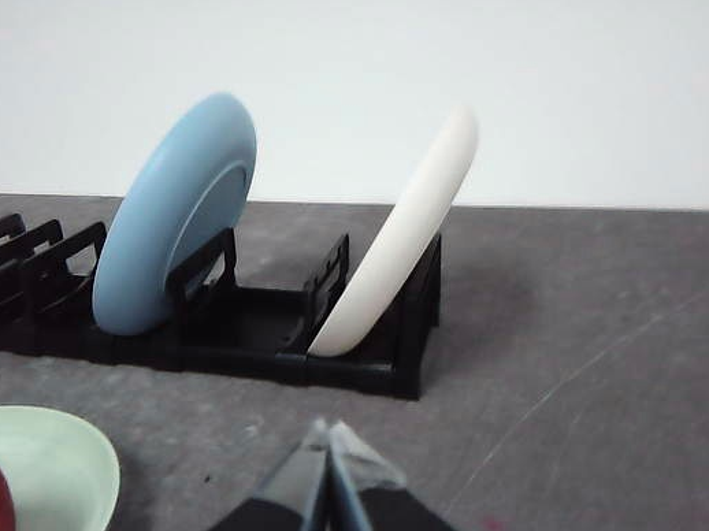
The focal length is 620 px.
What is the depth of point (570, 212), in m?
0.720
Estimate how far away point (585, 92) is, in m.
0.677
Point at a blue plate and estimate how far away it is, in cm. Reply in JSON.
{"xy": [189, 190], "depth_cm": 38.7}
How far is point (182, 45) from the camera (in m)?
0.752
